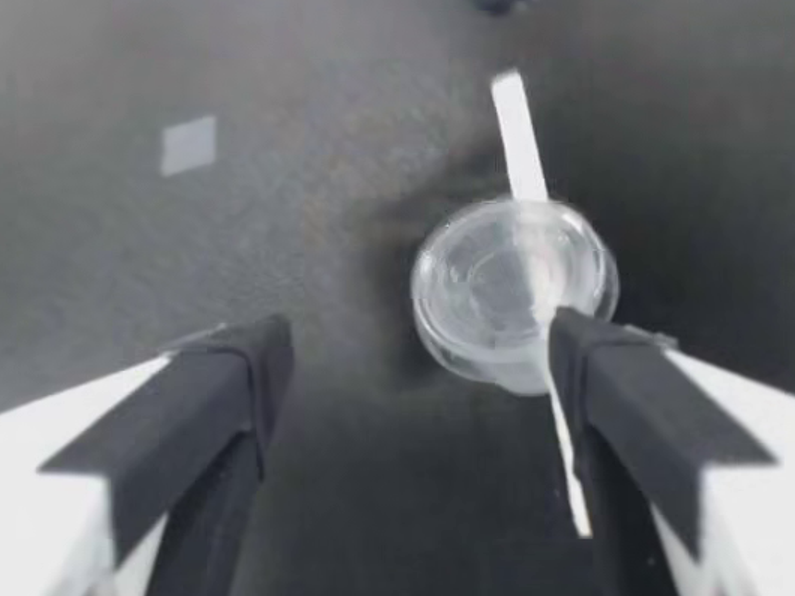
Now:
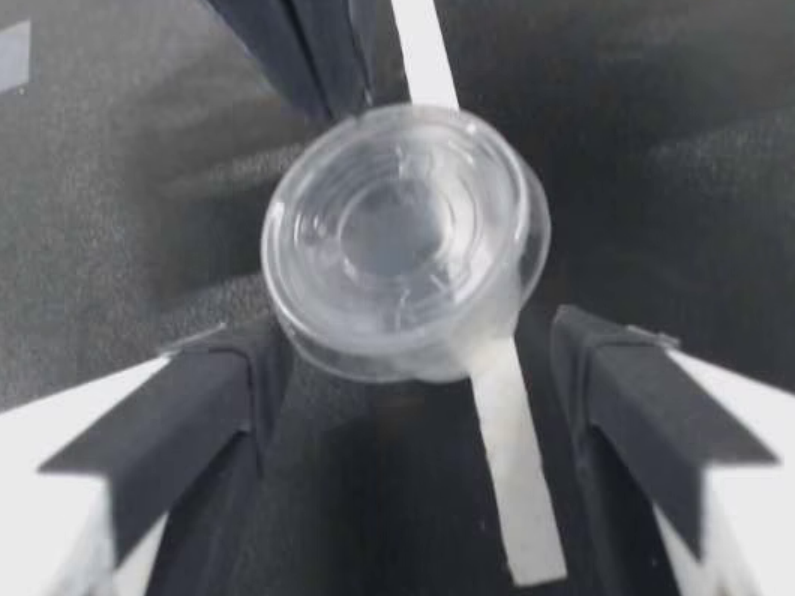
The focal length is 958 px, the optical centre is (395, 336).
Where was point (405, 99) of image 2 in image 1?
[511, 197]
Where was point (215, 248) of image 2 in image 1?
[359, 294]
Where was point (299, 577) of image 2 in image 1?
[417, 529]
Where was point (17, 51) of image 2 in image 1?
[204, 139]
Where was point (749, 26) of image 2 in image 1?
[767, 159]
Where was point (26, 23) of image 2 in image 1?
[211, 118]
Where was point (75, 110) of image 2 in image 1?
[251, 185]
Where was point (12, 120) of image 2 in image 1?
[201, 190]
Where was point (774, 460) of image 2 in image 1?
on the gripper
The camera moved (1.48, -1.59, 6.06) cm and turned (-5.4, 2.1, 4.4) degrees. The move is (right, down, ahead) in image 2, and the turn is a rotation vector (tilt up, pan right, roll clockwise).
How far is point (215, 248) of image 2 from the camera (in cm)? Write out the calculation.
Same point in image 1: (359, 294)
Lens distortion: small
With the camera's turn undone = (359, 294) rotated by (5.4, -2.1, -4.4) degrees = (317, 207)
Disparity in x = 317 - 215 = 102 px
Pixels from centre = 317 - 395 = -78 px
Depth = (focal length * move right - pixels from centre * move ahead) / disparity = (958 * 1.48 - (-78) * 6.06) / 102 = (1417.84 - (-472.68)) / 102 = 1890.52 / 102 = 18.5 cm
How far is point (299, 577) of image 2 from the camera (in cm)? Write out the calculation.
Same point in image 1: (417, 529)
Lens distortion: small
With the camera's turn undone = (417, 529) rotated by (5.4, -2.1, -4.4) degrees = (393, 436)
Disparity in y = 436 - 577 = -141 px
Pixels from centre = 436 - 336 = 100 px
Depth = (focal length * move down - pixels from centre * move ahead) / disparity = (958 * (-1.59) - 100 * 6.06) / (-141) = (-1523.22 - 606) / (-141) = -2129.22 / (-141) = 15.1 cm
